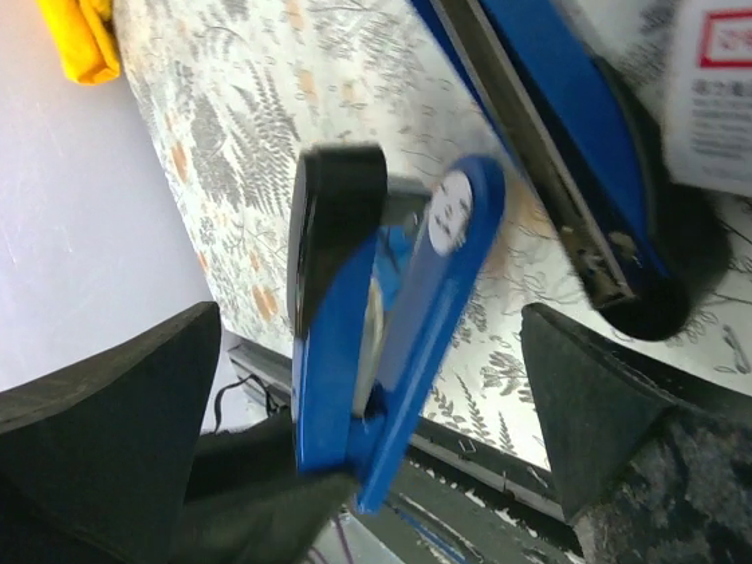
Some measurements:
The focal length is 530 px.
lateral gap to the stapler @ column 641, row 236 ... right 58 millimeters
